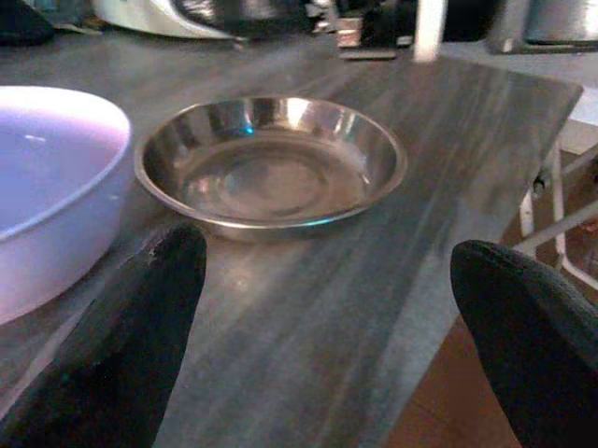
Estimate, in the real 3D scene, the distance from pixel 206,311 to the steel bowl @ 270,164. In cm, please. 12.2 centimeters.
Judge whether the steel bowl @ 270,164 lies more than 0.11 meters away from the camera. Yep.
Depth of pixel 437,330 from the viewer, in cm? 17.2 centimeters.
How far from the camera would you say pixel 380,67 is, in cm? 44.4 centimeters.
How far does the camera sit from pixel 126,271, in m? 0.075 meters.
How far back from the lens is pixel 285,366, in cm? 15.5 centimeters.
